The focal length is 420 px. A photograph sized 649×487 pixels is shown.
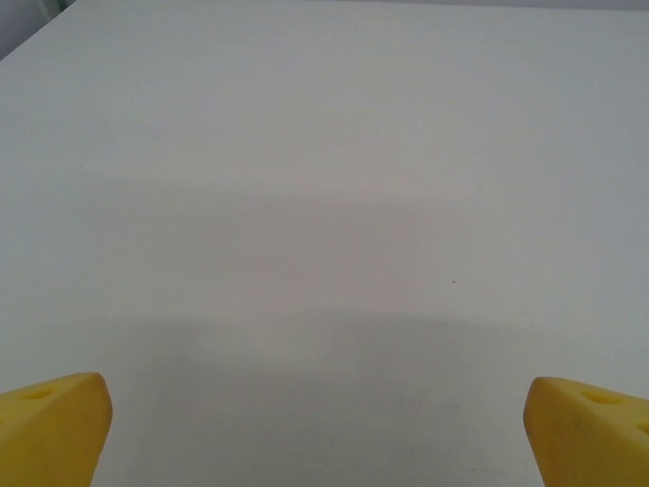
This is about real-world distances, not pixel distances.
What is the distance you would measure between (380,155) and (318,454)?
0.168 metres

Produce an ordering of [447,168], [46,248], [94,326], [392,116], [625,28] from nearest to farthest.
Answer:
[94,326]
[46,248]
[447,168]
[392,116]
[625,28]

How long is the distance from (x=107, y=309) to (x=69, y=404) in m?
0.113

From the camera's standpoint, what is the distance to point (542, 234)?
0.700 feet

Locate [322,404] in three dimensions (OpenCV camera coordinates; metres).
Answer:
(-0.001, 0.061, 0.158)

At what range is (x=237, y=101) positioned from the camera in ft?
0.931

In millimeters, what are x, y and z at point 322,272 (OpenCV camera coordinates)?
(-1, 14, 196)

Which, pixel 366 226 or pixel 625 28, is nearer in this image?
pixel 366 226

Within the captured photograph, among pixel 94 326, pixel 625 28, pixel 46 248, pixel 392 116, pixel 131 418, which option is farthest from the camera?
pixel 625 28

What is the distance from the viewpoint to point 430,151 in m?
0.253

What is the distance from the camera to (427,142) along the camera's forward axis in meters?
0.259

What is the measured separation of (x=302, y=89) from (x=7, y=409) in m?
0.265

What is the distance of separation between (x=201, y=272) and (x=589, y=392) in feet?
0.519

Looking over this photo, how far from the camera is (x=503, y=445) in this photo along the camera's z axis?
150mm

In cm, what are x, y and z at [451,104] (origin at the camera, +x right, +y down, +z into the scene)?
(8.7, -9.5, 28.5)

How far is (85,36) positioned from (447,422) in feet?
1.292

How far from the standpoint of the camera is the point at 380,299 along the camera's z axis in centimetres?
18.8

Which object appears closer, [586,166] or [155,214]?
[155,214]

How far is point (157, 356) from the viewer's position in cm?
16.9

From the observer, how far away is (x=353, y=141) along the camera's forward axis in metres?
0.258

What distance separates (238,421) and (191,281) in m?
0.069

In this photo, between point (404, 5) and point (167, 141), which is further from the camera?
point (404, 5)

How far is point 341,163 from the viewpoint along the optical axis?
0.245 metres
